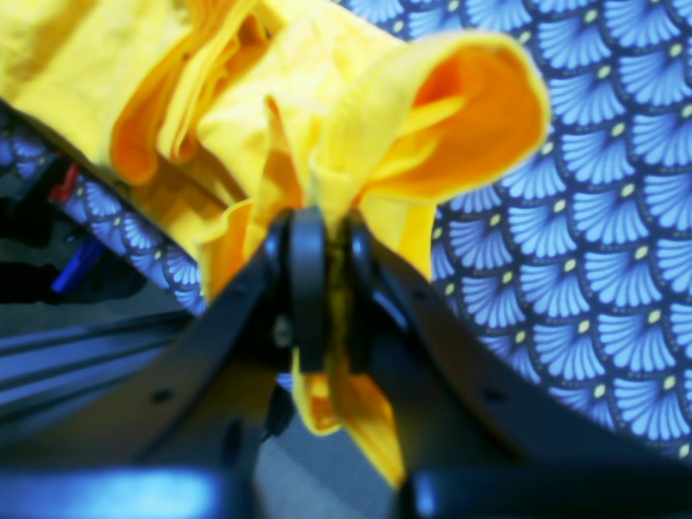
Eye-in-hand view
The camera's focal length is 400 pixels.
sensor-to-spot at [500, 29] distance	20 centimeters
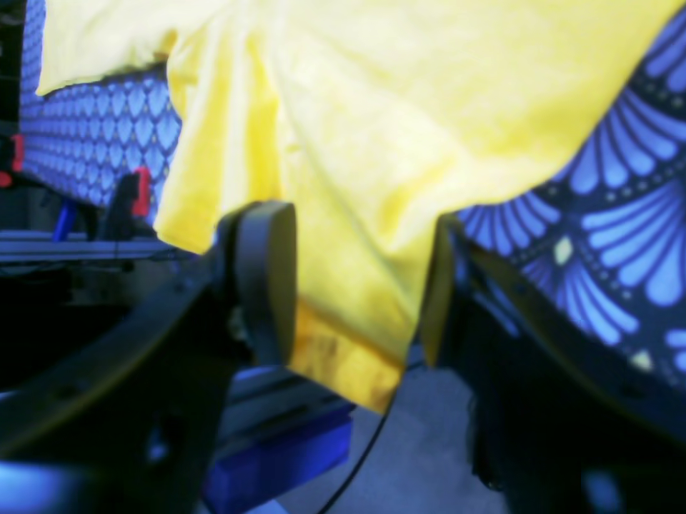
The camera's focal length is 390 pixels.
sensor-to-spot at [103, 200] distance	32 centimeters
